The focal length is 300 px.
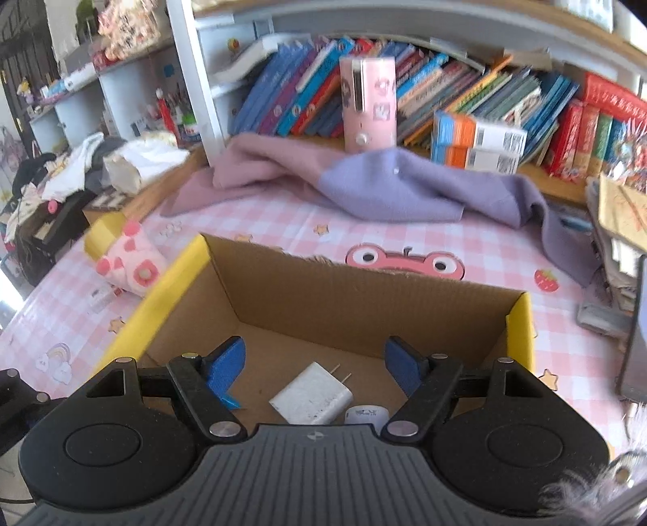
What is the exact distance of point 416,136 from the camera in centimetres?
44.9

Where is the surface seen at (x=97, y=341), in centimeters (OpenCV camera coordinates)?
(-27.3, 9.2, 30.6)

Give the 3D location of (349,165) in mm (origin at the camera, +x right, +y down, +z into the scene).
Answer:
(49, -138, 384)

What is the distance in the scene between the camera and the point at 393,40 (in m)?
0.369

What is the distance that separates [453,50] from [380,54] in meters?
0.120

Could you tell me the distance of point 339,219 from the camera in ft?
1.360

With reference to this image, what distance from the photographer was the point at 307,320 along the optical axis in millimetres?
253

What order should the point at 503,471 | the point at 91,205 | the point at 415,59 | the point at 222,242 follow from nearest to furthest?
1. the point at 503,471
2. the point at 222,242
3. the point at 415,59
4. the point at 91,205

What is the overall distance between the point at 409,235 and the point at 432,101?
0.239 metres

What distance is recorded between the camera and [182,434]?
0.051 meters

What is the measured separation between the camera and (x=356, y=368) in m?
0.258

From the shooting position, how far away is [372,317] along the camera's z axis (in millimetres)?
217

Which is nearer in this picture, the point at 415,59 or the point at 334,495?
the point at 334,495

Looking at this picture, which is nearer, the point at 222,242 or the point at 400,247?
the point at 222,242

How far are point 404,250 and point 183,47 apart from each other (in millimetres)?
505

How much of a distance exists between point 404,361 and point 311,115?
514mm

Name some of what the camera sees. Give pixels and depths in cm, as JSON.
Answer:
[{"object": "charger", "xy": [311, 395], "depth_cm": 21.9}, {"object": "bookshelf", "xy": [445, 101], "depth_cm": 40.0}]

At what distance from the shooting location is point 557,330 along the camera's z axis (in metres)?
0.246
